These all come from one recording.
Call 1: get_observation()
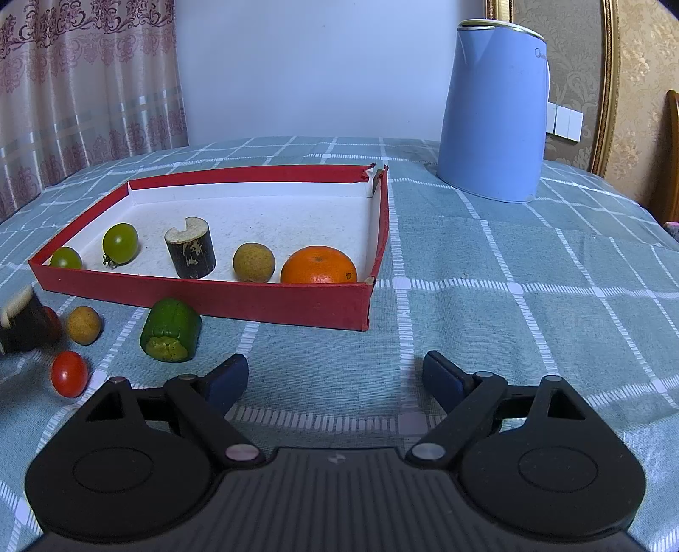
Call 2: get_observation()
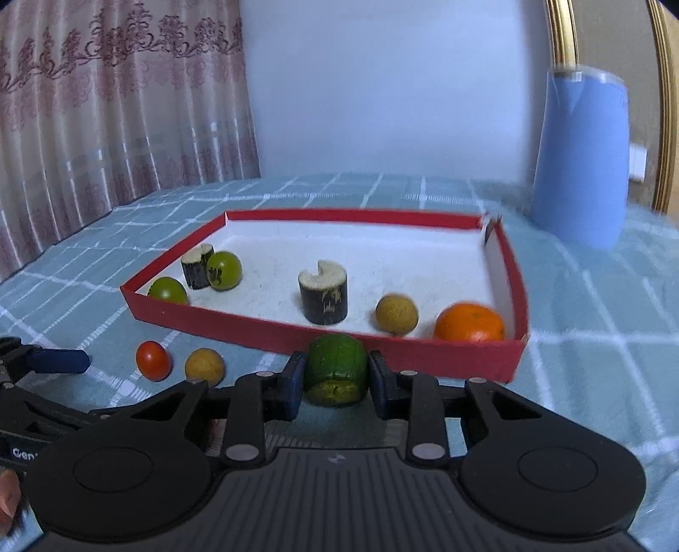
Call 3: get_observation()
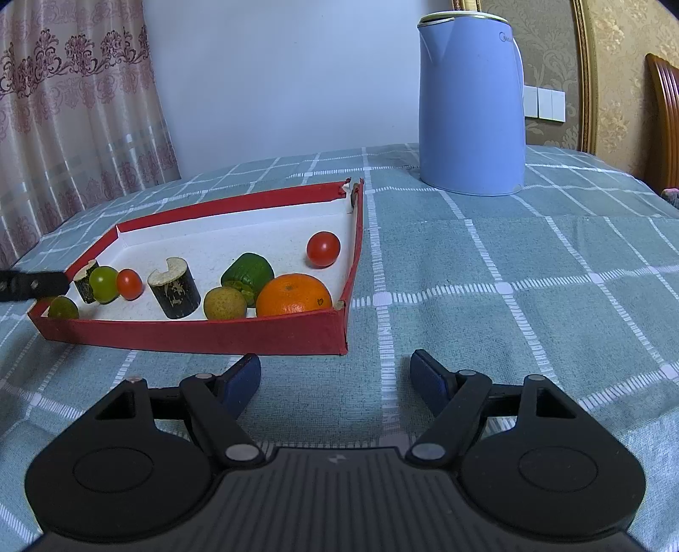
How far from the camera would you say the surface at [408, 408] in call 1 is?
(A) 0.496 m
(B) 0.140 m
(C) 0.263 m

B

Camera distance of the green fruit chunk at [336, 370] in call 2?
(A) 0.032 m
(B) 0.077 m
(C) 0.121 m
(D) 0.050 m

C

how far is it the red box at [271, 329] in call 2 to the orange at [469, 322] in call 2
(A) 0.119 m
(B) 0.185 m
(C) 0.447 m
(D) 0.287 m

A

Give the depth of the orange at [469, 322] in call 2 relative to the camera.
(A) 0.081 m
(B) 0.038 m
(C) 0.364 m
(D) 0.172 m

D

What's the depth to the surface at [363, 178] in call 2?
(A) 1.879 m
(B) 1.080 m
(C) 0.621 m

C

